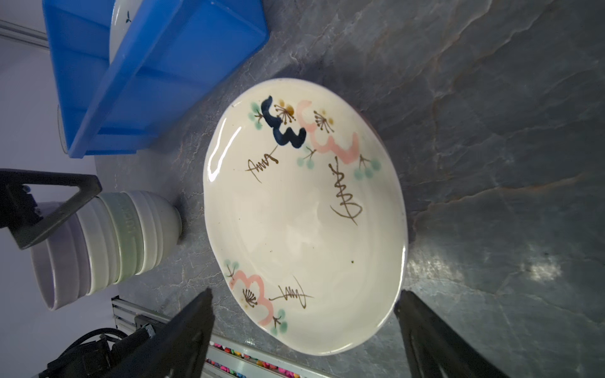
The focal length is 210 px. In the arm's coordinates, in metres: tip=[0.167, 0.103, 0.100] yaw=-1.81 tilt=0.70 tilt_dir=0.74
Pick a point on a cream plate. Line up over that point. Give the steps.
Cream plate: at (305, 210)
Going straight down, the gripper lands at: (354, 253)
Gap right in the picture ~ -0.043 m
Gap up in the picture ~ 0.021 m
Picture right, in the arm's axes = (cos(yaw), sin(yaw)) = (cos(-1.81), sin(-1.81)) = (-0.237, -0.972)
Picture up, in the arm's axes = (-sin(yaw), cos(yaw)) = (0.972, -0.237)
Move = gap right * picture right + gap up * picture up = -0.043 * (-0.237, -0.972) + 0.021 * (0.972, -0.237) = (0.031, 0.037) m
New position = tip + move = (0.167, 0.103) + (0.031, 0.037) = (0.198, 0.140) m
Length of the move = sqrt(0.031**2 + 0.037**2) = 0.048 m
Lined up before moving (within 0.02 m)? 0.048 >= 0.02, so no
